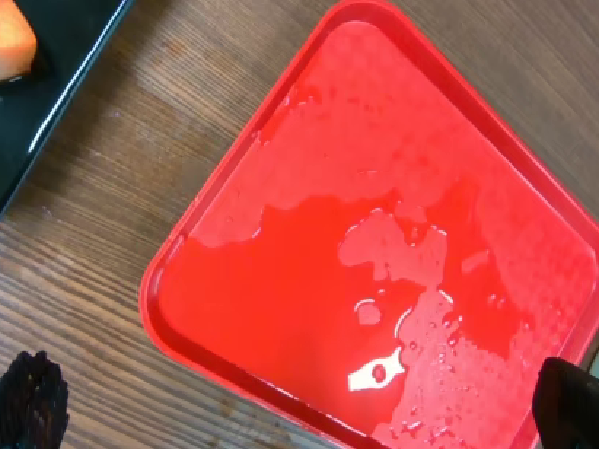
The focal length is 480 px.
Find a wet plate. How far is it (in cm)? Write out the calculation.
Pixel: (384, 264)
Edges: (297, 420), (504, 125)
Apparent size = √((504 − 297)² + (420 − 125)²) = 360 px
True size ≈ 29.6 cm
Distance = focal length × true size / apparent size = 480 × 29.6 / 360 = 39.5 cm
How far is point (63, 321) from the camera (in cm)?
30.0
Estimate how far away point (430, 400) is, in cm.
41.7
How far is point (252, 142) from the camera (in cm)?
33.3
